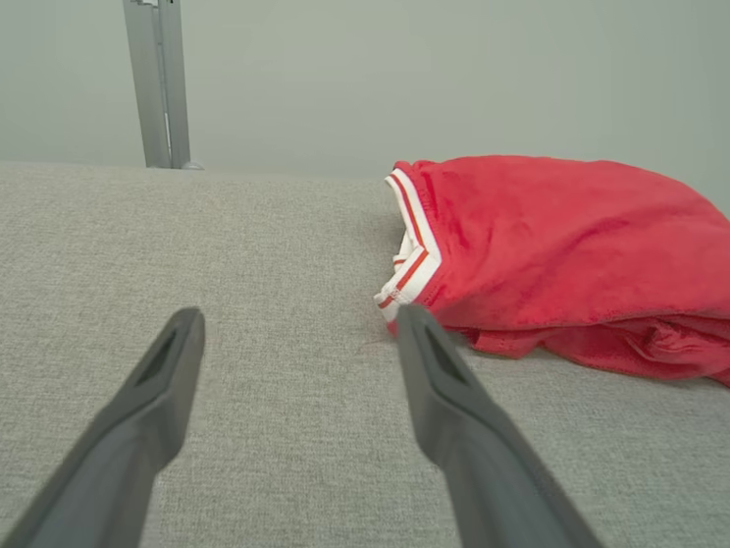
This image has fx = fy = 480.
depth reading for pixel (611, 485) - 23.2cm.
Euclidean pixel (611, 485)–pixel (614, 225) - 14.1cm.
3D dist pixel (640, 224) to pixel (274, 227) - 22.7cm.
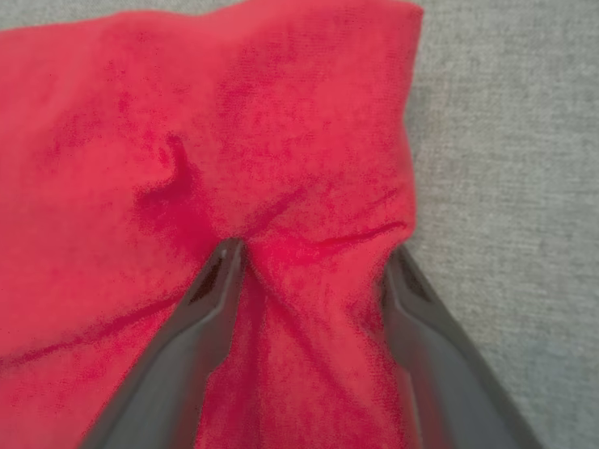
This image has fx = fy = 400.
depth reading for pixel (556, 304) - 9.1cm.
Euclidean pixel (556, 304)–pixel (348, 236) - 5.1cm.
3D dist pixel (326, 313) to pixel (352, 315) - 0.6cm.
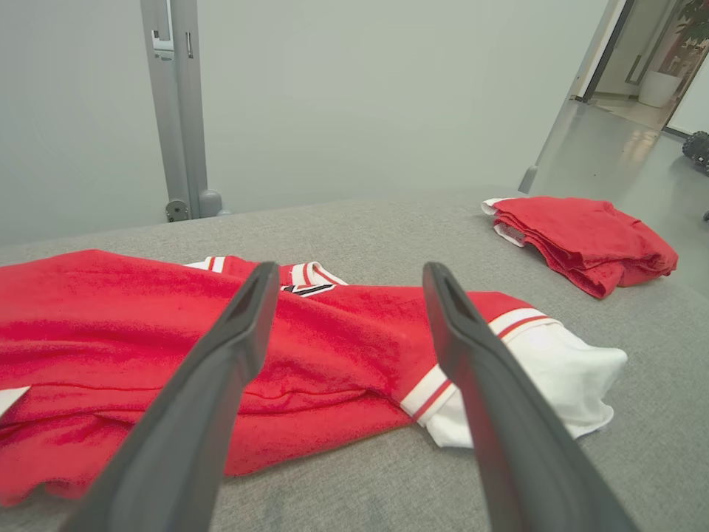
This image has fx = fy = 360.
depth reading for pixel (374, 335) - 21.0cm.
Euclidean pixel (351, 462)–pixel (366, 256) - 18.3cm.
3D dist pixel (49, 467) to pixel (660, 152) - 339.4cm.
